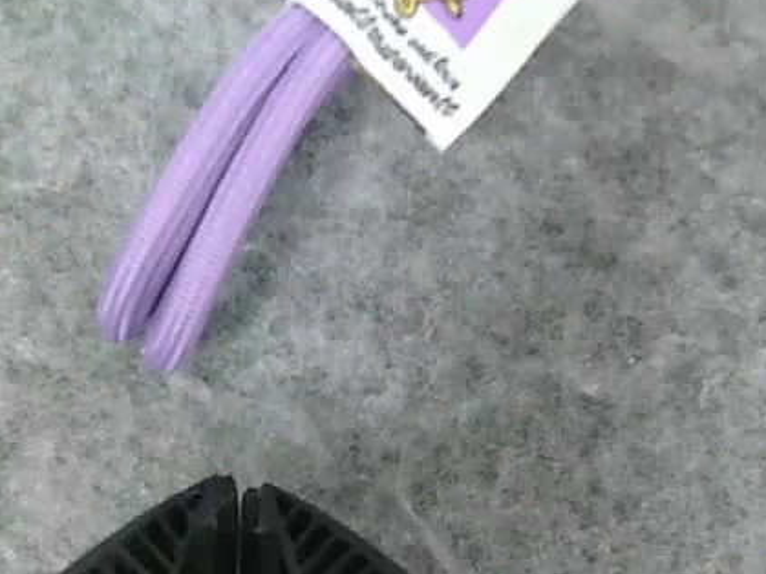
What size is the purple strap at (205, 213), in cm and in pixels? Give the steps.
True span ≈ 6.4 cm
Edge pixels: (136, 336), (314, 21)
Apparent span = √((314 - 136)² + (336 - 21)²) = 362 px
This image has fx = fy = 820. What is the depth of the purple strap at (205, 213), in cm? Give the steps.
Depth = focal length × true span / apparent span = 820 × 6.4 / 362 = 14.5 cm
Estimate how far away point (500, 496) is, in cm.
14.2
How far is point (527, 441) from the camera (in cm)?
14.3
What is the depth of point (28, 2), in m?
0.146
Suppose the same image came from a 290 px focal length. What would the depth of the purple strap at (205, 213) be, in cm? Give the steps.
Depth = focal length × true span / apparent span = 290 × 6.4 / 362 = 5.1 cm
